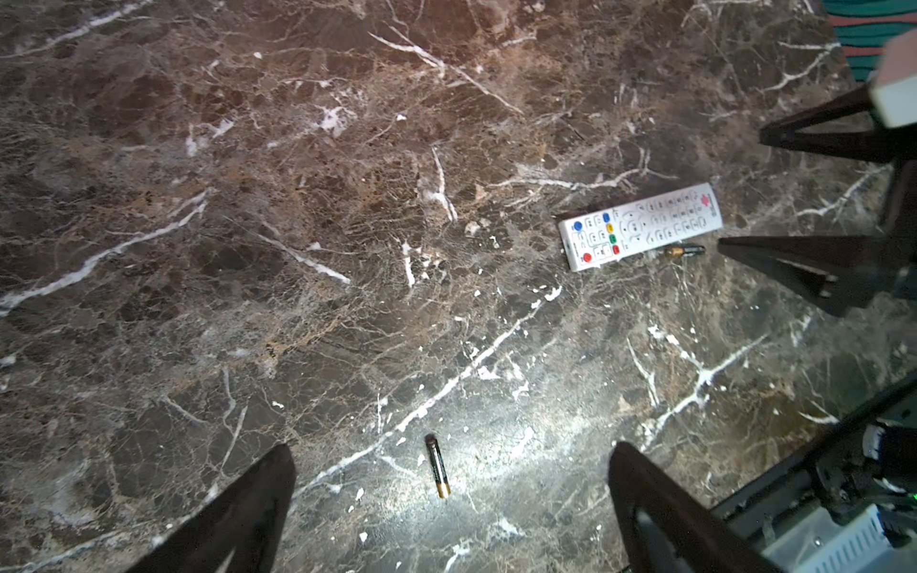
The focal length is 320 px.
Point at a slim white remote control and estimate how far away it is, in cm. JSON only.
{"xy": [606, 235], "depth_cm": 32.4}
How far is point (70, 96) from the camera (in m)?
0.260
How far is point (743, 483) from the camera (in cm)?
33.9
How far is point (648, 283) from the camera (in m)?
0.348
